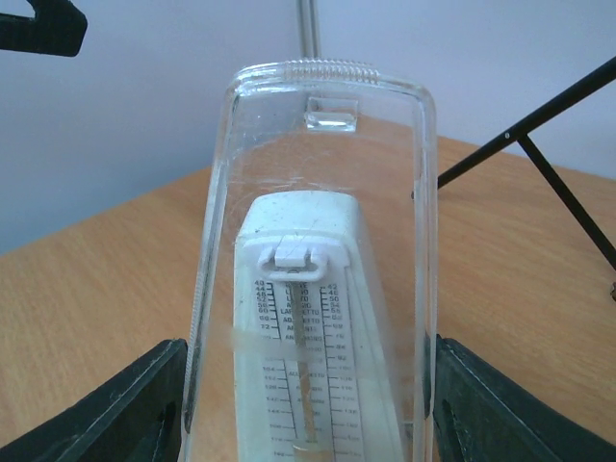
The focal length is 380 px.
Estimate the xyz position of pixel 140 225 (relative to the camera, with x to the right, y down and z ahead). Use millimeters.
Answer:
(-217, -3, 496)

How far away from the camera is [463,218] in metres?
0.44

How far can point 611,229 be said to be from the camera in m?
0.39

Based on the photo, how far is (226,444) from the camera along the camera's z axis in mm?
257

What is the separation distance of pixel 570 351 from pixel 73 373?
1.314 feet

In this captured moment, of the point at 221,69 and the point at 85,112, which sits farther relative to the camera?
the point at 221,69

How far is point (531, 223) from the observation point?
1.364 ft

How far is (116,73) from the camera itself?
0.54m

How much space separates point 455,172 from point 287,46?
46.5cm

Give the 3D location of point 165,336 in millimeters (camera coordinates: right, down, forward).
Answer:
(-127, 98, 340)

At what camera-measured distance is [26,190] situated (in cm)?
51.9

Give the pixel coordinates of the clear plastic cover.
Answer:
[313, 135]

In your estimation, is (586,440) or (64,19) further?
(64,19)

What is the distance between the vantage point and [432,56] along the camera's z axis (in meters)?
0.57

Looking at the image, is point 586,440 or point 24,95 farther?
point 24,95

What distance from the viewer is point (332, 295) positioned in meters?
0.12

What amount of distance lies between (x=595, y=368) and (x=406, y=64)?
0.50 metres

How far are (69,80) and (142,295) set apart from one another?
0.33 m
